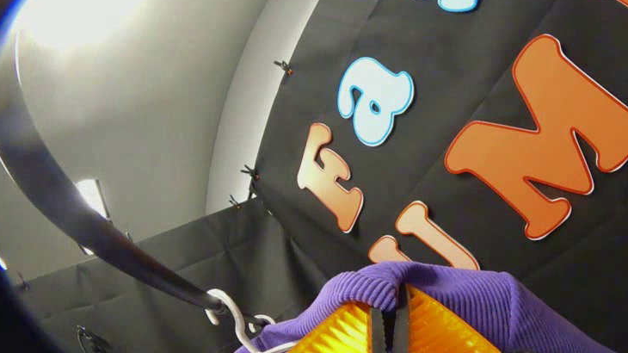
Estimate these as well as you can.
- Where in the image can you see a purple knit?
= 483,306
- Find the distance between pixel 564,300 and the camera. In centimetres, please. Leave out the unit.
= 37.2
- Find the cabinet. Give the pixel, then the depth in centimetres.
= Can't see any cabinet.
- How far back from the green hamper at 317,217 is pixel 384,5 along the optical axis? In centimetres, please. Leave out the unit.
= Not in this picture.
